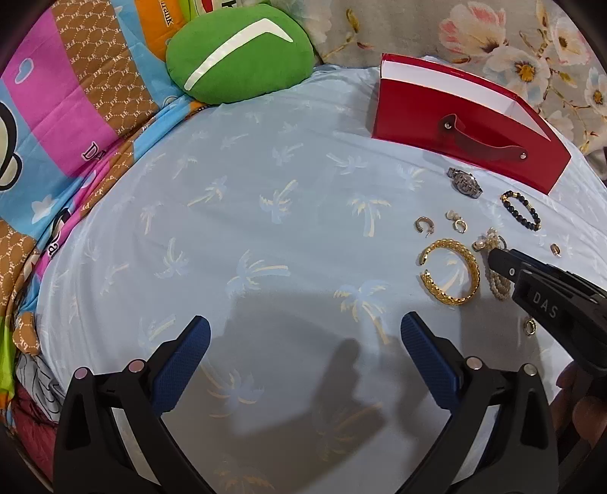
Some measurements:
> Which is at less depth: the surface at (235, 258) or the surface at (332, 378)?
surface at (332, 378)
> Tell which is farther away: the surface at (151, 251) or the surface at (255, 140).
surface at (255, 140)
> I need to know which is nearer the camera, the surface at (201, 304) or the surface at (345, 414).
surface at (345, 414)
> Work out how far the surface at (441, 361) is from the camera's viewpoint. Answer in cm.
6.8
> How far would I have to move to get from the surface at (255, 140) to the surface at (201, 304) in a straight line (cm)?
24.5
